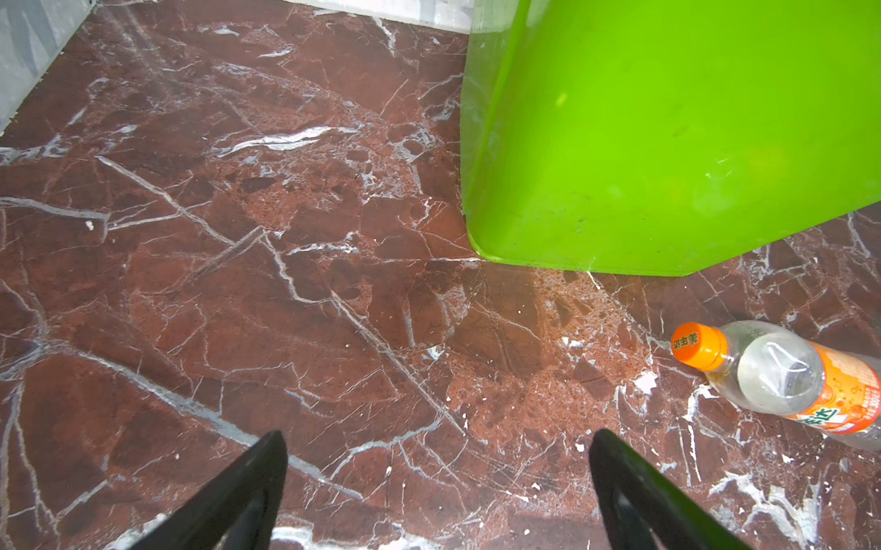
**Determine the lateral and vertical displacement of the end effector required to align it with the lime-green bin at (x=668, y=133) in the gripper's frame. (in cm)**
right 10.3 / up 7.8

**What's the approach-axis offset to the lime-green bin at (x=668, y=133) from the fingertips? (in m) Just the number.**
0.085

